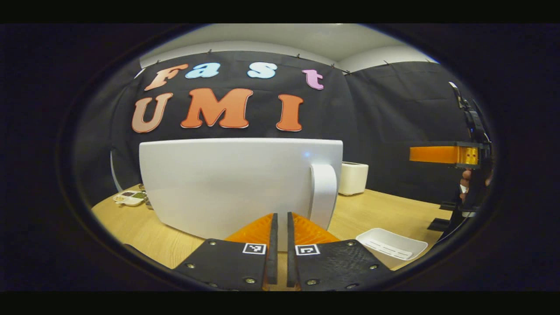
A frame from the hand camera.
### Please report the distance between the lens and the handle at (324, 192).
12.5 centimetres

### Need the closer of the spot at pixel (285, 89) and the spot at pixel (251, 252) to the camera.
the spot at pixel (251, 252)

### Could you check which is nearer to the camera, the spot at pixel (351, 135) or the spot at pixel (291, 69)?
the spot at pixel (291, 69)

### Which one is closer to the lens, the spot at pixel (172, 104) or the spot at pixel (346, 97), in this image?
the spot at pixel (172, 104)

### Give me the depth of the spot at pixel (224, 96).
67.6 centimetres

